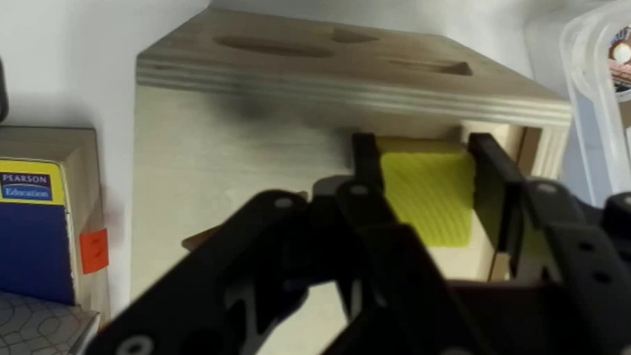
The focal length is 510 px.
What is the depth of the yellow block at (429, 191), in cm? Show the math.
True span ≈ 3.1 cm
Endpoints: (426, 152), (435, 247)
Span in pixels = √((435 − 426)² + (247 − 152)²) = 95 px
Depth = focal length × true span / span in pixels = 510 × 3.1 / 95 = 16.6 cm
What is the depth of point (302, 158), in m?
0.173
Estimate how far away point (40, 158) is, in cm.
25.9
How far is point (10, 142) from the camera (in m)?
0.273
